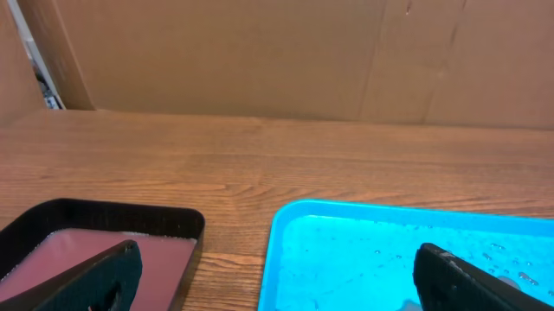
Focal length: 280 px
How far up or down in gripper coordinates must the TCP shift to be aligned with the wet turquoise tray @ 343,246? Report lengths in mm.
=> The up/down offset of the wet turquoise tray @ 343,246 from the tool axis, in the gripper frame, is 152 millimeters down.
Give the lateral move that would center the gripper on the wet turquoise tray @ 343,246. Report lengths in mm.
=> 72 millimeters right to line up with the wet turquoise tray @ 343,246.
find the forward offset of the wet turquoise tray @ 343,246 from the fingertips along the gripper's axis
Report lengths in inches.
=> Around 6.4 inches to go.
